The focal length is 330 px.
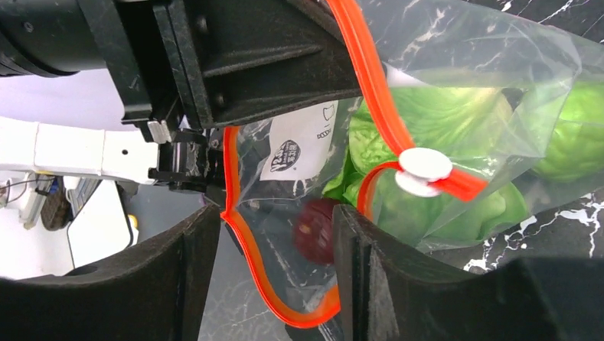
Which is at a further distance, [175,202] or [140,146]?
[175,202]

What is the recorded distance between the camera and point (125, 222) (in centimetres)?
73.7

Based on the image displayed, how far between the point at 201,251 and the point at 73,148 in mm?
338

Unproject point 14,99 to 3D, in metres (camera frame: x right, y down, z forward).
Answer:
(-0.501, -0.123, 0.559)

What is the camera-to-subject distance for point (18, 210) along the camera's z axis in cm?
113.7

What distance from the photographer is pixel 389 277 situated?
0.070 metres

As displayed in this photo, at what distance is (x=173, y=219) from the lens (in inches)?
25.25

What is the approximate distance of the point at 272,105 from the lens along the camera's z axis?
0.464 feet

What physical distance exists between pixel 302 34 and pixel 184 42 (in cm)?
4.4

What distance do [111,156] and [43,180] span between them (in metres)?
0.997

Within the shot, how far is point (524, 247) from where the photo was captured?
284 millimetres

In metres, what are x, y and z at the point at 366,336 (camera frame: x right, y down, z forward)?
(0.017, 0.045, 0.089)

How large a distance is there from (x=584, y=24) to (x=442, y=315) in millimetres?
342

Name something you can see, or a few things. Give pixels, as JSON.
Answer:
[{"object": "red fruit", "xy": [314, 229]}]

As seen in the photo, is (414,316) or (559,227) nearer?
(414,316)

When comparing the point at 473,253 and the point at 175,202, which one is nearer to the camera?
the point at 473,253

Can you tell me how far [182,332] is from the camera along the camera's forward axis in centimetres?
9.1

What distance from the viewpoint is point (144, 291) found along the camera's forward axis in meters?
0.067
